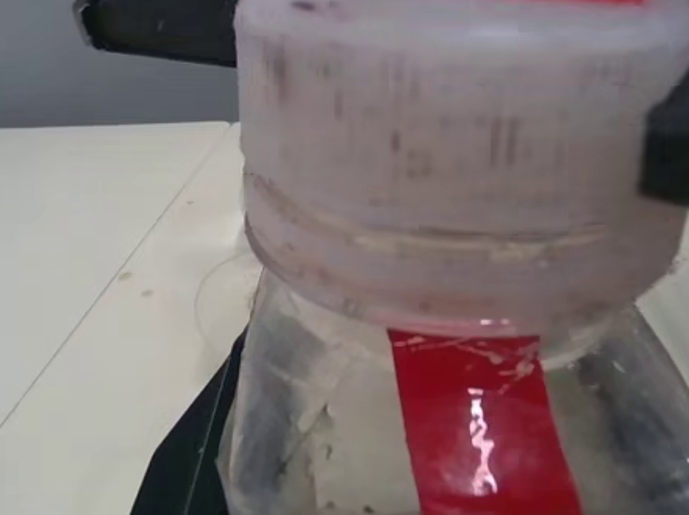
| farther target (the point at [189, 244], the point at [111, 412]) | The point at [189, 244]. |
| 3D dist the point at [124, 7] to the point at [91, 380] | 25.8 centimeters. |
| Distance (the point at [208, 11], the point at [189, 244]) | 32.9 centimeters. |
